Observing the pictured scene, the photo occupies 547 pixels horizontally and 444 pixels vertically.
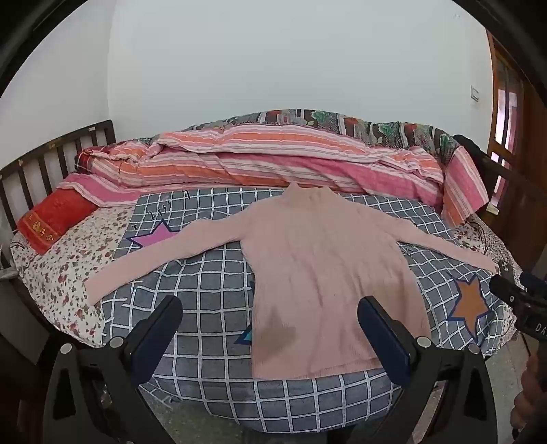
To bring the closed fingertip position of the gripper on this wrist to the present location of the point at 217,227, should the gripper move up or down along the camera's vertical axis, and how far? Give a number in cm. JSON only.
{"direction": "up", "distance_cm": 5.8}

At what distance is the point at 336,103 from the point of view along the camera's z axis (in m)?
0.702

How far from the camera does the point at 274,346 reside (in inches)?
11.06

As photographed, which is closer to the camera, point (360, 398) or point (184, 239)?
point (360, 398)

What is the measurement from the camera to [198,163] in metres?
0.643

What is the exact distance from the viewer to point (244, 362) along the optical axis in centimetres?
27.1

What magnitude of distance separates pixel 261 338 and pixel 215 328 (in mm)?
75

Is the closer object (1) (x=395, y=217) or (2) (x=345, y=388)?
(2) (x=345, y=388)

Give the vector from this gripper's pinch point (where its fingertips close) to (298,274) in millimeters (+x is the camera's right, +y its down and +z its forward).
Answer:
(50, 29, 230)

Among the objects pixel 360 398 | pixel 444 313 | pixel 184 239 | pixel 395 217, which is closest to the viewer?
pixel 360 398

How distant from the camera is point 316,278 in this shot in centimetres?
35.2

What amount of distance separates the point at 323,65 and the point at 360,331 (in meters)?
0.913

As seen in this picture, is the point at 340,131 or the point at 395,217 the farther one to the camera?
the point at 340,131

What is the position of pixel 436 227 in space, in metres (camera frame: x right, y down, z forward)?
(0.531, -0.031, 0.521)

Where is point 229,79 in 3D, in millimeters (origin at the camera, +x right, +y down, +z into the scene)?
(-174, -677, 704)

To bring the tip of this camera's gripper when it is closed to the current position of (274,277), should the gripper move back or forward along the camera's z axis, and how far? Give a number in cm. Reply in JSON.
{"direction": "forward", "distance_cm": 22.0}

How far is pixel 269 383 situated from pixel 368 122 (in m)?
0.919

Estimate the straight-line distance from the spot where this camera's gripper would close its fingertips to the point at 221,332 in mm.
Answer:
218

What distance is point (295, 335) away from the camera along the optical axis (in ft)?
0.945

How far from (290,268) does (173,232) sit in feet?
1.011

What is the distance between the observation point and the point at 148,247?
0.416m

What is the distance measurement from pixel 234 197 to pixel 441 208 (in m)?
0.771

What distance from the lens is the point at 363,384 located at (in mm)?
242

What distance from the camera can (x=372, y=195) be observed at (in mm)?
631

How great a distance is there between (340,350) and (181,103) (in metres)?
1.087

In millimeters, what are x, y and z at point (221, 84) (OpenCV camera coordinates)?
(-213, -663, 719)

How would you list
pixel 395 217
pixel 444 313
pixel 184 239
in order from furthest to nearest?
pixel 395 217 → pixel 184 239 → pixel 444 313
